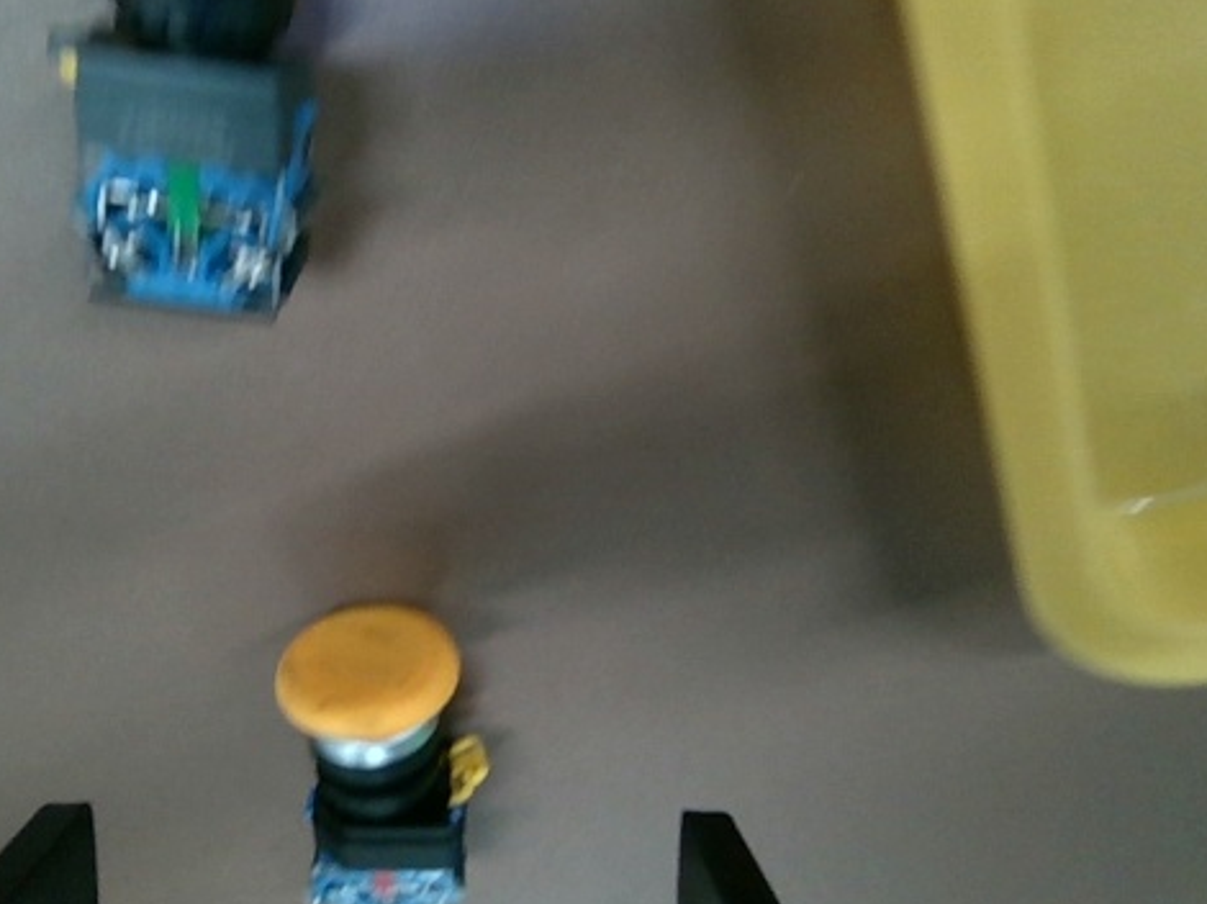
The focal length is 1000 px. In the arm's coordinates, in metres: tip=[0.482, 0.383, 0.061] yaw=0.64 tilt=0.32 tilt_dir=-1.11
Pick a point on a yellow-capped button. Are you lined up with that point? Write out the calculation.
Yellow-capped button: pixel (373, 671)
Going straight down, the gripper lands at: (419, 678)
Gap right in the picture ≈ -0.009 m
Gap up in the picture ≈ 0.001 m
Picture right, in the arm's axes = (cos(yaw), sin(yaw)) = (cos(0.64), sin(0.64)) = (0.802, 0.597)
Picture up, in the arm's axes = (-sin(yaw), cos(yaw)) = (-0.597, 0.802)
Move = gap right × picture right + gap up × picture up = -0.009 × (0.802, 0.597) + 0.001 × (-0.597, 0.802) = (-0.008, -0.005) m
Target = tip + move = (0.482, 0.383) + (-0.008, -0.005) = (0.474, 0.378) m
Length of the move = √((-0.008)² + (-0.005)²) = 0.009 m
Lined up (within 0.02 m)? 0.009 < 0.02, so yes
